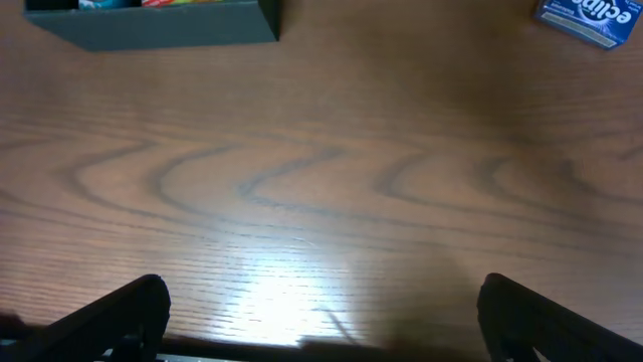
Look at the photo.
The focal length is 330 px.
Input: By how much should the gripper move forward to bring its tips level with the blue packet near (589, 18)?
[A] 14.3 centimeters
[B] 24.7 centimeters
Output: B
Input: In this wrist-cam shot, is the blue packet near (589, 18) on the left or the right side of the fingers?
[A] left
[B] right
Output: B
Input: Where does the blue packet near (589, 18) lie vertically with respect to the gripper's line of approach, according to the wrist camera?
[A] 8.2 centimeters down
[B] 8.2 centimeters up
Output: B
